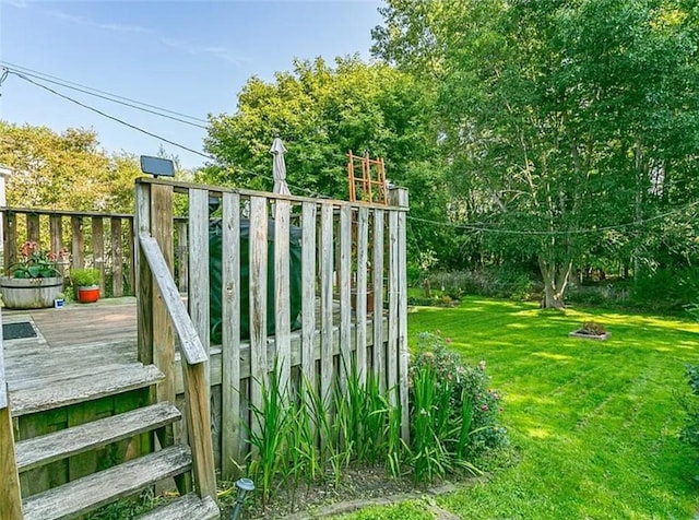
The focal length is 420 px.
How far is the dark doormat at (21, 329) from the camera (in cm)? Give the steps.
Opposite edges: (3, 334), (35, 331)
True size ≈ 23.4 cm
Apparent size = √((35 - 3)² + (334 - 331)²) = 32 px
Depth = focal length · true size / apparent size = 420 · 23.4 / 32 = 307.1 cm
